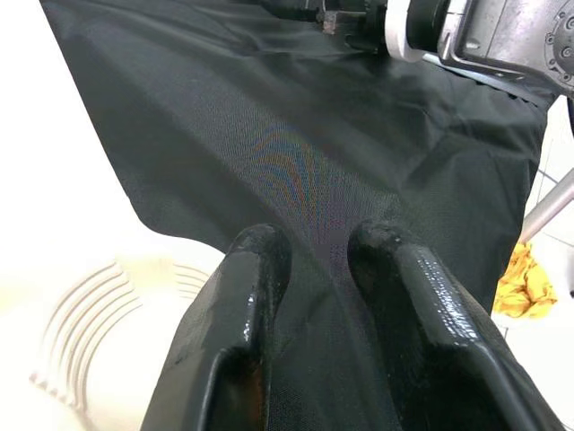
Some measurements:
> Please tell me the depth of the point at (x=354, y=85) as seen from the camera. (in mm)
about 223 mm
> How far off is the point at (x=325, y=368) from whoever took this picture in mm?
about 107 mm
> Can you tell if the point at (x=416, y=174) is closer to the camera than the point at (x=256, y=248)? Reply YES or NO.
NO
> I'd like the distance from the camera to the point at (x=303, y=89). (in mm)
about 209 mm
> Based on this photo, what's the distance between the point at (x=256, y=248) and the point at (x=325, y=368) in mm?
about 50 mm
